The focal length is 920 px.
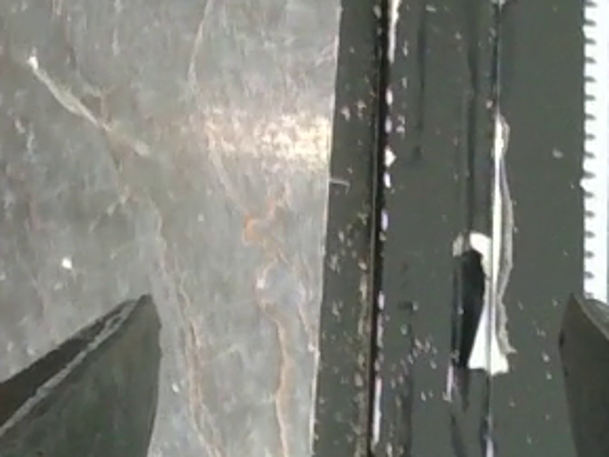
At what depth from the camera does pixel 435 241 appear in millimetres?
475

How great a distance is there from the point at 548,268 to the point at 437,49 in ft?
0.433

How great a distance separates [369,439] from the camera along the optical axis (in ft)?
1.521

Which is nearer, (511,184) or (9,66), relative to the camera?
(9,66)

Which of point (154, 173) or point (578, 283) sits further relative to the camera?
point (578, 283)

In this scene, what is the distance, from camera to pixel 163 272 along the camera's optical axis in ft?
1.483

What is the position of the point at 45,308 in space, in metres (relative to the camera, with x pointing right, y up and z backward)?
(-0.121, -0.037, -0.441)

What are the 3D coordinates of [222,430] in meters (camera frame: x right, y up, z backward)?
(-0.039, -0.098, -0.451)

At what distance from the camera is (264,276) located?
46.1 centimetres

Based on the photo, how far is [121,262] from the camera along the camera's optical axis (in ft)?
1.473

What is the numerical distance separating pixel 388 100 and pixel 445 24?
5.4 cm

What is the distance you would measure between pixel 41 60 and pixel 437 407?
0.860 ft

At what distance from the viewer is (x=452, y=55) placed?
0.485 m

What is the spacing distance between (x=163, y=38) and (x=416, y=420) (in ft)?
0.759

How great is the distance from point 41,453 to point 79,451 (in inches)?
0.49

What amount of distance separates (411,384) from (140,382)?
344 mm

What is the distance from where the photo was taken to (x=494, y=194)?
0.481 metres

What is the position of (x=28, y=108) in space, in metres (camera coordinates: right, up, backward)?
(-0.132, 0.058, -0.447)

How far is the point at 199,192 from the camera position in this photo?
1.504 ft

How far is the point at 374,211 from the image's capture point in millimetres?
475
